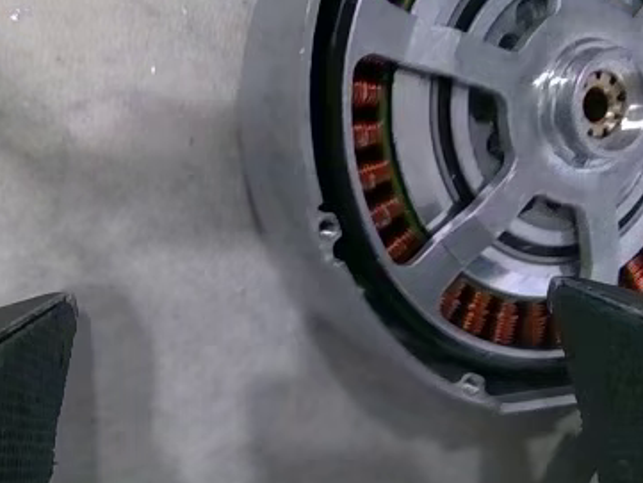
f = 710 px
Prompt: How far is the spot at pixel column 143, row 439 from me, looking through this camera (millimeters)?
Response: Around 121 mm.

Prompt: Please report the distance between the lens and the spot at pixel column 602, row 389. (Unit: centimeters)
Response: Looks like 9.2 cm.

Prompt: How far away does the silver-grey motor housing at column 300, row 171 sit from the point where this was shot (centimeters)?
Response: It's roughly 10.5 cm from the lens.

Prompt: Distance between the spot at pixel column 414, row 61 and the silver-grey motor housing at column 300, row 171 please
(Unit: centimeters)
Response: Estimated: 2.6 cm.

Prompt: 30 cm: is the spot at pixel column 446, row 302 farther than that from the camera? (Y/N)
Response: N

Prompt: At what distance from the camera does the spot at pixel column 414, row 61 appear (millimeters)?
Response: About 112 mm.

